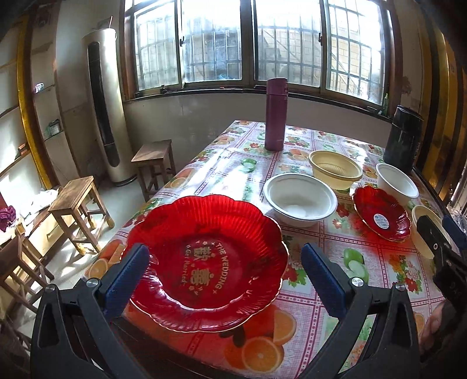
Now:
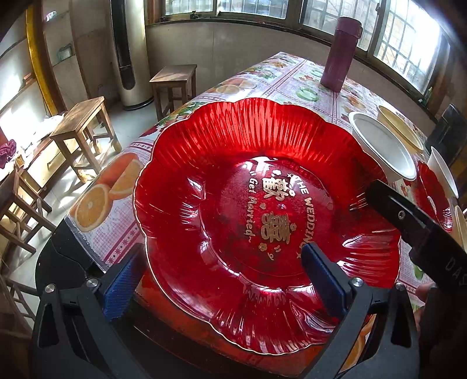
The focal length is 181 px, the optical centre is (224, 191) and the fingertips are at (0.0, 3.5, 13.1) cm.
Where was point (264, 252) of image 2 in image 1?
[192, 291]
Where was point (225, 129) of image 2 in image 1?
[168, 222]
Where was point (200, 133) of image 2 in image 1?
[154, 227]
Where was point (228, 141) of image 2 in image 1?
[172, 229]
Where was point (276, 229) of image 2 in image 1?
[200, 277]
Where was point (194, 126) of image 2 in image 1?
[150, 224]
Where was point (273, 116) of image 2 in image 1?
[198, 207]
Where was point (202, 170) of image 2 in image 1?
[157, 248]
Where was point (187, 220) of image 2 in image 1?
[149, 276]
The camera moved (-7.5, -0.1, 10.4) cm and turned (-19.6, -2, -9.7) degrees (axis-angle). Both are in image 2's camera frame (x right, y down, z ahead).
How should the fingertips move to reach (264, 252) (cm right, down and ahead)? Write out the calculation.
In image 1: (192, 291)
Lens distortion: too large to triangulate
Depth by eye ≈ 12.1 cm
Right of the camera ≈ 2.8 cm
Down from the camera ≈ 4.4 cm
From the fingertips = (right, down, depth) − fingertips = (2.8, 4.4, 12.1) − (0.0, 3.5, 13.1) = (2.8, 0.9, -1.0) cm
Between the fingers? maybe
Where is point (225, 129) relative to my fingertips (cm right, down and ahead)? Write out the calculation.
In image 1: (168, 222)
Lens distortion: too large to triangulate
Depth by eye ≈ 15.5 cm
Right of the camera ≈ 0.1 cm
Down from the camera ≈ -5.5 cm
From the fingertips = (right, down, depth) − fingertips = (0.1, -5.5, 15.5) − (0.0, 3.5, 13.1) = (0.1, -9.0, 2.4) cm
Between the fingers? no
